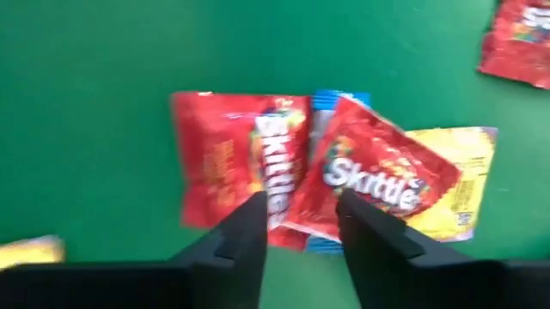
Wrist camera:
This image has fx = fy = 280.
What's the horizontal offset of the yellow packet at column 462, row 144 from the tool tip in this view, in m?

0.103 m right

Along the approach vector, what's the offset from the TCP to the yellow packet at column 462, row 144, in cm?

roughly 6.9 cm

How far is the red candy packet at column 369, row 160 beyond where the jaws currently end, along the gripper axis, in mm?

roughly 39 mm

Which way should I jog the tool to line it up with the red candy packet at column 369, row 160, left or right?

right

